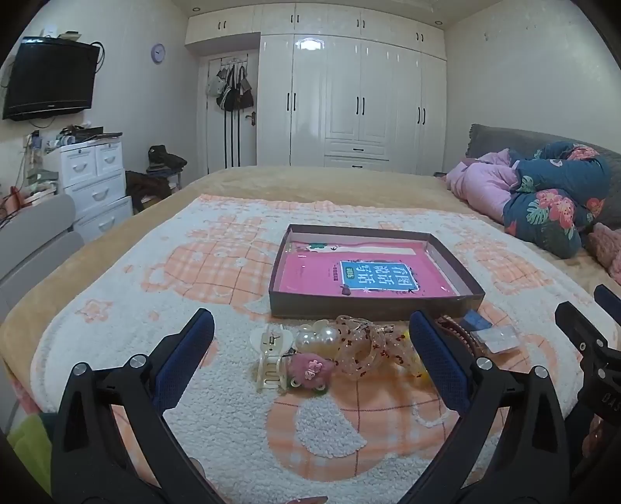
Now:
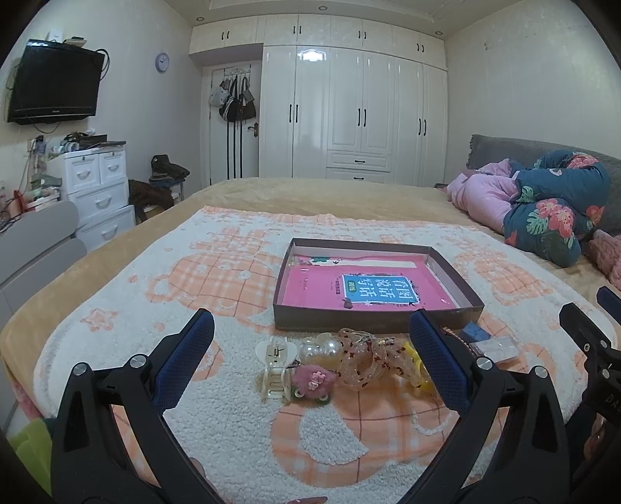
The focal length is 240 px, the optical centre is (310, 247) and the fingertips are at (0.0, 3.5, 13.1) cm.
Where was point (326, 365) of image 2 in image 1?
[323, 353]
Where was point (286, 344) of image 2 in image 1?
[282, 332]
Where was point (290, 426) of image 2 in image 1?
[287, 417]
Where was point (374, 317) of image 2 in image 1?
[373, 304]
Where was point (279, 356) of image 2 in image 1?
[275, 344]
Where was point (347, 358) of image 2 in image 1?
[345, 346]
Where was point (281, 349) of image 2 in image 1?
[277, 336]
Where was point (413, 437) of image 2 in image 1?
[413, 428]
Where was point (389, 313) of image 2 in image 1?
[388, 300]
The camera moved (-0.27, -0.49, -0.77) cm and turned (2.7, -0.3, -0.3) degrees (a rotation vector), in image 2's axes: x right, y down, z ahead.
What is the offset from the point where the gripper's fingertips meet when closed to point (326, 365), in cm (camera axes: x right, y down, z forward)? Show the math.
Match in image 1: (323, 353)
Lens distortion: small
With the camera's turn undone = (323, 353) rotated by (-2.7, 0.3, 0.3) degrees = (324, 367)
Parallax in x = 324 − 326 = -2 px, too small to triangulate
Depth by eye ≈ 21.5 cm
Right of the camera ≈ 1.6 cm
Down from the camera ≈ 11.6 cm
From the fingertips = (right, down, depth) − fingertips = (1.6, 11.6, 21.5) − (0.0, 3.5, 13.1) = (1.6, 8.1, 8.4) cm
Between the fingers? no
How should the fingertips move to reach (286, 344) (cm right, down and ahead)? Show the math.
Match in image 1: (282, 332)
Lens distortion: small
With the camera's turn undone = (282, 332) rotated by (-2.7, 0.3, 0.3) degrees = (282, 345)
Parallax in x = 282 − 286 = -4 px, too small to triangulate
Depth by eye ≈ 21.7 cm
Right of the camera ≈ -2.3 cm
Down from the camera ≈ 9.4 cm
From the fingertips = (right, down, depth) − fingertips = (-2.3, 9.4, 21.7) − (0.0, 3.5, 13.1) = (-2.3, 5.9, 8.6) cm
Between the fingers? no
